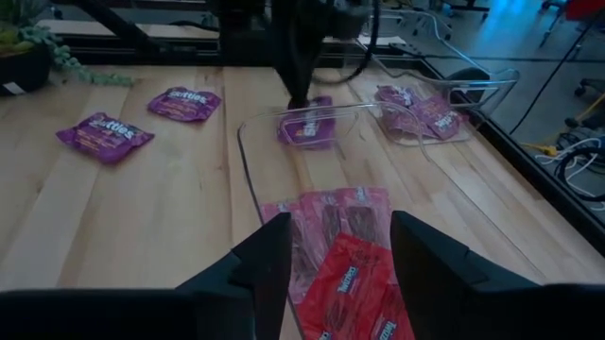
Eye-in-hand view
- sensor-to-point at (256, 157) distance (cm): 37.8
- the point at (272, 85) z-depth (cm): 51.0
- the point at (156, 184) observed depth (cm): 32.7
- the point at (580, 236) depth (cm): 34.7
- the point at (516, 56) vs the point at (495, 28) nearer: point at (516, 56)
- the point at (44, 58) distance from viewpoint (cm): 41.0
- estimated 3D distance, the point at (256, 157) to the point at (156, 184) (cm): 11.6
